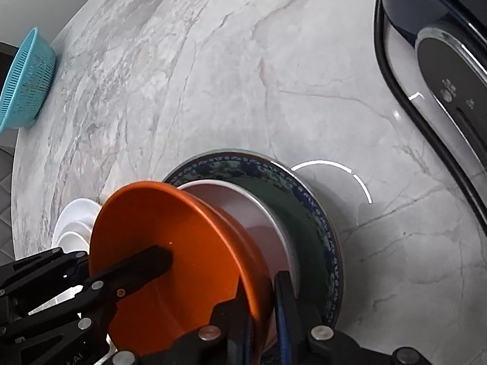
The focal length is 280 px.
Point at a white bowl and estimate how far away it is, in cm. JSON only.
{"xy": [262, 224], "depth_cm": 13.9}
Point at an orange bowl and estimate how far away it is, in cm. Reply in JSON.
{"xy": [214, 253], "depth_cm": 14.7}
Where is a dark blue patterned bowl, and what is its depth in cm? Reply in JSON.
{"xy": [262, 177], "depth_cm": 14.9}
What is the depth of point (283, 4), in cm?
20.7
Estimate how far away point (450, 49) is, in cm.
8.8
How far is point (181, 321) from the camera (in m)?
0.157
